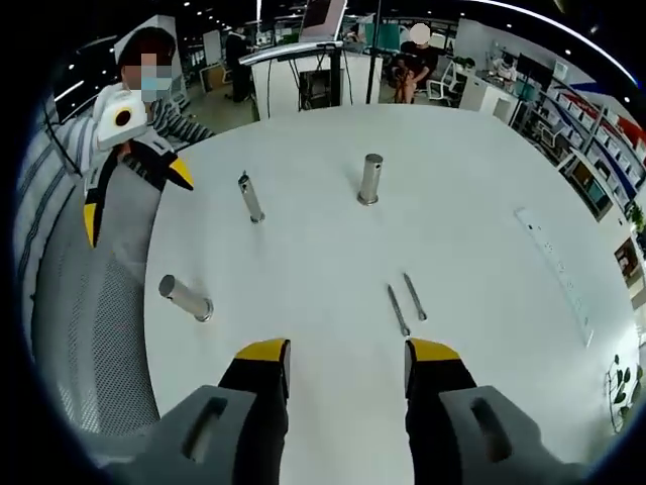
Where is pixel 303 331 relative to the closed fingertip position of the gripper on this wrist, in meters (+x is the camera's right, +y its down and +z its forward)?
(-0.034, 0.012, 0.054)

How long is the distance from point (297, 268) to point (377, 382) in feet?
0.44

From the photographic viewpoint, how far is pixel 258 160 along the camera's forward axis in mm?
322

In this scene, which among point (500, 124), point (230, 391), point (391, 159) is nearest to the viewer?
point (230, 391)

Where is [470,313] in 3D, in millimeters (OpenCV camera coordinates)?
(141, 69, 187)

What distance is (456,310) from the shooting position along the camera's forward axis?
7.46 inches

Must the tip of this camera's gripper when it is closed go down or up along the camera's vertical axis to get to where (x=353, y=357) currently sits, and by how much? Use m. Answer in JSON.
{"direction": "down", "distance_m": 0.032}

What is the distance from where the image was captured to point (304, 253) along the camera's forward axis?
0.23 m

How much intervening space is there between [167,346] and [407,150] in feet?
1.51

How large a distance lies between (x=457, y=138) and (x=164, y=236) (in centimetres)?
61.1

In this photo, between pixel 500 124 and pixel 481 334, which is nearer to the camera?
pixel 481 334

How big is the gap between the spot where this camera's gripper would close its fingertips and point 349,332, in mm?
57

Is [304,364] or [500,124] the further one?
[500,124]

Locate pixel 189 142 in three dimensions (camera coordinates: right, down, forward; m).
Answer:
(-0.584, -0.417, 0.624)

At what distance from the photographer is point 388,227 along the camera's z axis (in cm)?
24.5

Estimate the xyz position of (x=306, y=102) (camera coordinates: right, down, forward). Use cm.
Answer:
(-34.3, -163.6, 199.4)

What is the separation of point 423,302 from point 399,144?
0.971 feet

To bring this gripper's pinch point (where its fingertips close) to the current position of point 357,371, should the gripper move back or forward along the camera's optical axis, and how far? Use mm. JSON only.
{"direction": "forward", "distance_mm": 35}

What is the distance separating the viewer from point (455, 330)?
17.8cm

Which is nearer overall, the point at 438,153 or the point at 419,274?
the point at 419,274

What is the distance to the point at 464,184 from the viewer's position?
0.994 feet

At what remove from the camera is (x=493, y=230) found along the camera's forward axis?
0.25 meters

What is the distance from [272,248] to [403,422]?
219 millimetres

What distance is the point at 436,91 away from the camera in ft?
5.74

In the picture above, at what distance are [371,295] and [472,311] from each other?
11.4 cm

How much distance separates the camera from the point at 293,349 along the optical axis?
17.1 centimetres

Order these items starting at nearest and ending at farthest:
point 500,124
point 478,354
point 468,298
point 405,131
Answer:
point 478,354 < point 468,298 < point 405,131 < point 500,124
